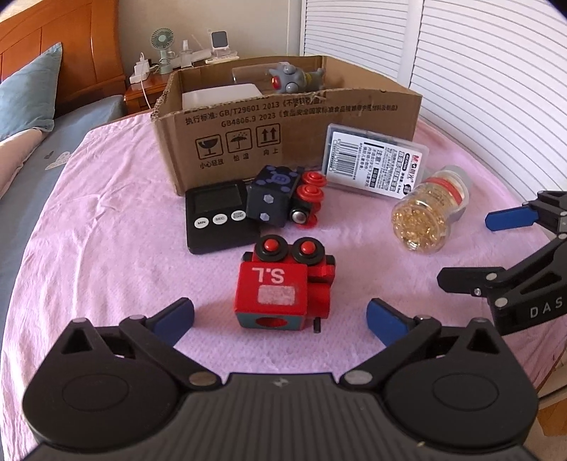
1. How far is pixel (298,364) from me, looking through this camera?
It's roughly 0.131 m from the lens.
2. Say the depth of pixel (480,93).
Maybe 0.366 m.
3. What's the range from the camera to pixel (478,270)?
I'd say 0.129 m.
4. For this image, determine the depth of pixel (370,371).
I'd estimate 0.063 m.
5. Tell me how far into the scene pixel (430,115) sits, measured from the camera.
That's 0.528 m.
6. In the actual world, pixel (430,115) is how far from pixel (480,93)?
They're about 0.168 m apart.
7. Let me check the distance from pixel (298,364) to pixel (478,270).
I get 0.122 m.
